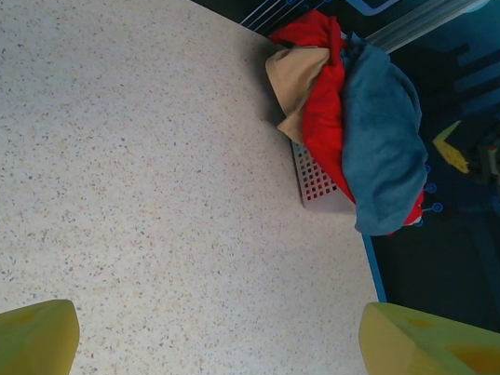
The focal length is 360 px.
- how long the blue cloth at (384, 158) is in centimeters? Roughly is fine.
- 27 cm
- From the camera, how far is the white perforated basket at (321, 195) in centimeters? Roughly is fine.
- 56 cm
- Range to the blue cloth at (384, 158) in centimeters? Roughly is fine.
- 50 cm
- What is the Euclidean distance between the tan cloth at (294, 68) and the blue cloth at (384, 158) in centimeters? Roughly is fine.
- 18 cm
